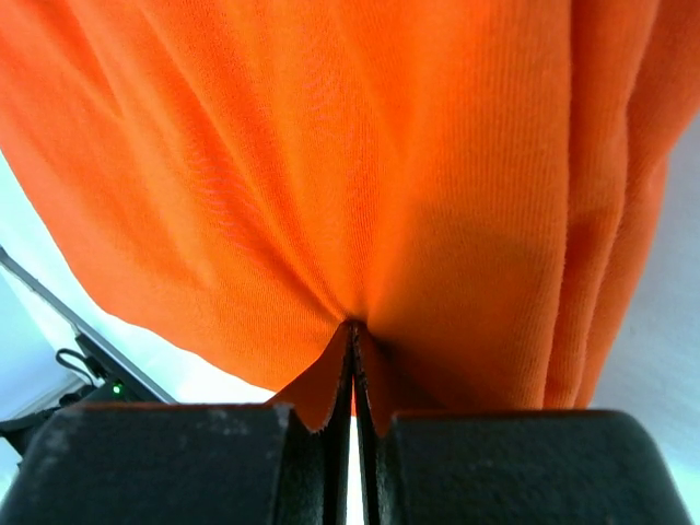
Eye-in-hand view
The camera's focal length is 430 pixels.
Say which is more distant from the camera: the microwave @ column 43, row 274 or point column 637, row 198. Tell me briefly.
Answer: There isn't a microwave in this view.
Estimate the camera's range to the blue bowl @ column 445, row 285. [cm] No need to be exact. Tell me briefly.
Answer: There isn't a blue bowl in this view.
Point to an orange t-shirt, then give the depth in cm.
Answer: column 328, row 164, 12 centimetres
